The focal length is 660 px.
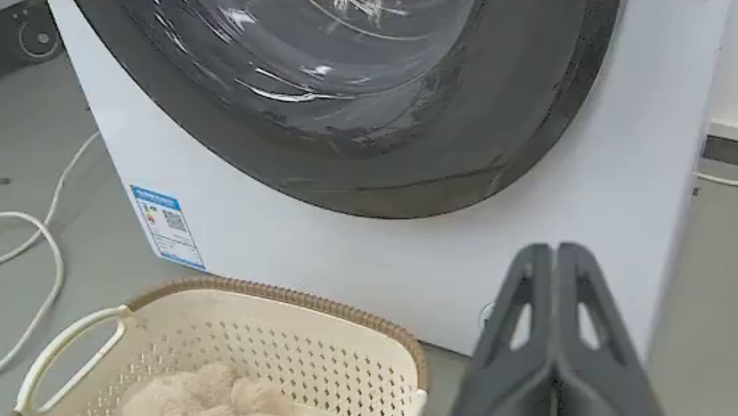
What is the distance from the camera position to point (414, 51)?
527mm

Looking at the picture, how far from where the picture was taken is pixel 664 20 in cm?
37.8

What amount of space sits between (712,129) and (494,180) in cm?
64.3

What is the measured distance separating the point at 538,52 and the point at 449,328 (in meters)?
0.36

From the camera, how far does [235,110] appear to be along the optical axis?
0.58m

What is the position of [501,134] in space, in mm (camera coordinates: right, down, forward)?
(89, -51, 442)

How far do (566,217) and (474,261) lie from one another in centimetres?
11.4

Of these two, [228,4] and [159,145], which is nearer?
[228,4]

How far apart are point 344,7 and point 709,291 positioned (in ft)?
1.83

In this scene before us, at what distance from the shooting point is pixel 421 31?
1.699 ft

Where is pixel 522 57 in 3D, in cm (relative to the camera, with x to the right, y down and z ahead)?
(9.5, -9.6, 40.4)

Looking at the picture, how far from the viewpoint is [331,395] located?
0.67 meters

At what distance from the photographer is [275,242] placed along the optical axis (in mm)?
735

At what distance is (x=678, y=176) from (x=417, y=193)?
20.1 cm

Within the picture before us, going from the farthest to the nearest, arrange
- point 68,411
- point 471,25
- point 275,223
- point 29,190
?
point 29,190 → point 275,223 → point 68,411 → point 471,25

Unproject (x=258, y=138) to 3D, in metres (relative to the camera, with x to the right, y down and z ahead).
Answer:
(-0.088, -0.058, 0.586)

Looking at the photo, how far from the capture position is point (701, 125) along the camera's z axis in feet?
1.32

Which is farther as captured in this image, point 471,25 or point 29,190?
point 29,190

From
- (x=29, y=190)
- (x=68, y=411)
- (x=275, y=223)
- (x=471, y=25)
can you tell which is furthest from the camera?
(x=29, y=190)

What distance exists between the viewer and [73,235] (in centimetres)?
99.5

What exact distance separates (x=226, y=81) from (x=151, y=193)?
0.852 ft

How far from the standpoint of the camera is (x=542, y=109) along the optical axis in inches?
16.08
